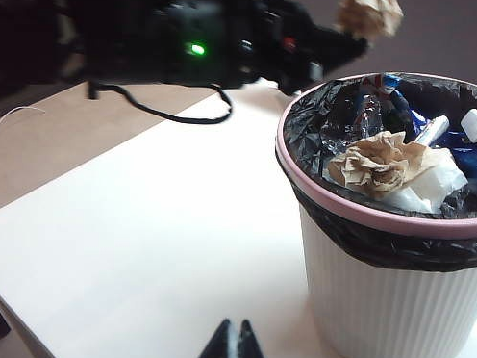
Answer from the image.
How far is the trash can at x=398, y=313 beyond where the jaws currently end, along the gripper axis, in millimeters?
roughly 203 mm
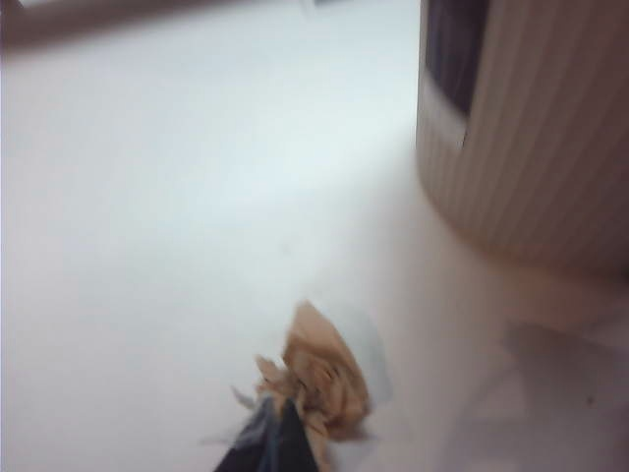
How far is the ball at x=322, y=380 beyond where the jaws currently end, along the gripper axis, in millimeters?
roughly 97 mm
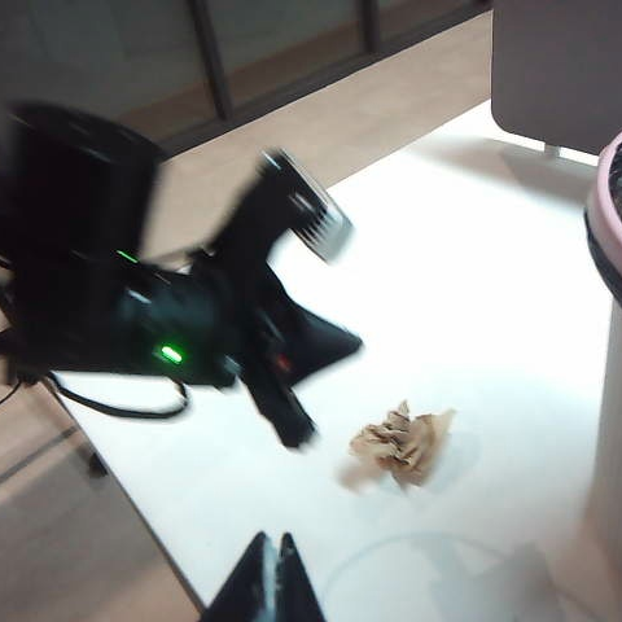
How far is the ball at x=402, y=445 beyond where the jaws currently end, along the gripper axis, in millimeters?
roughly 284 mm
